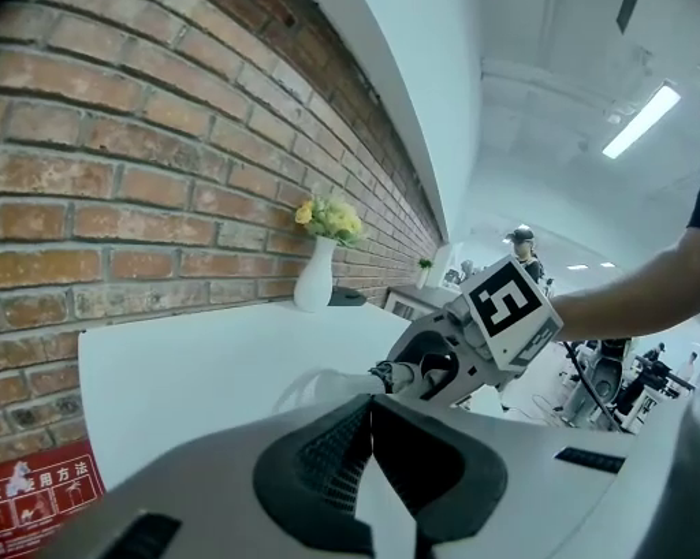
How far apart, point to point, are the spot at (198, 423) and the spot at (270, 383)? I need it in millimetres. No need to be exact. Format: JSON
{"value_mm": 111}
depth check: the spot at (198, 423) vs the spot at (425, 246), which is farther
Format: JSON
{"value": "spot at (425, 246)"}
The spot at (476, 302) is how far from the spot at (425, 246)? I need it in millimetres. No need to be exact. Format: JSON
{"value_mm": 2002}
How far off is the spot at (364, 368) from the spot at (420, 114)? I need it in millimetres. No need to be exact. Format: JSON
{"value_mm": 784}
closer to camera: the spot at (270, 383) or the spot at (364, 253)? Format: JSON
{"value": "spot at (270, 383)"}
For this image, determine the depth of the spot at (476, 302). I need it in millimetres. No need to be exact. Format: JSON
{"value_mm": 172}
